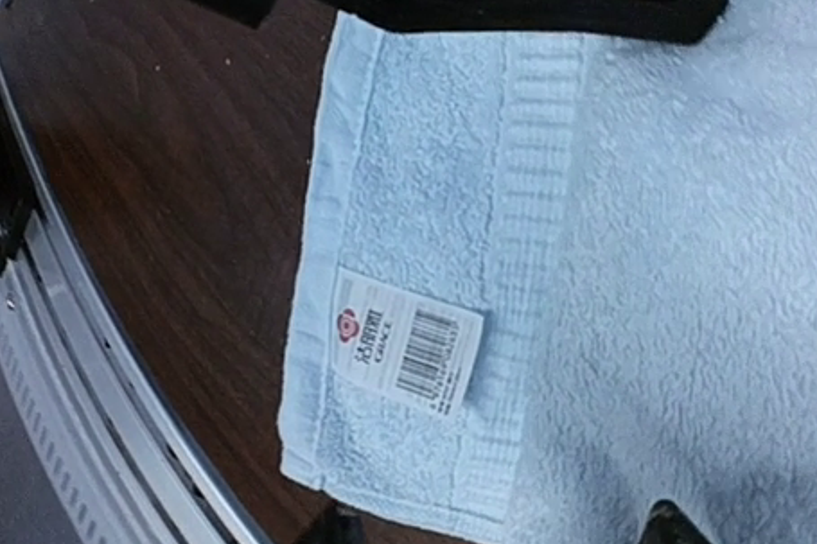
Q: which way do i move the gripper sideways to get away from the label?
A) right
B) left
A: A
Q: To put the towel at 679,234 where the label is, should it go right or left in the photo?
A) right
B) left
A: B
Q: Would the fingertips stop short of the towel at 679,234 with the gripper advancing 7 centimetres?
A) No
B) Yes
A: A
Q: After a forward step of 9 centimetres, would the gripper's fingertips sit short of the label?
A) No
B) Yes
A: A
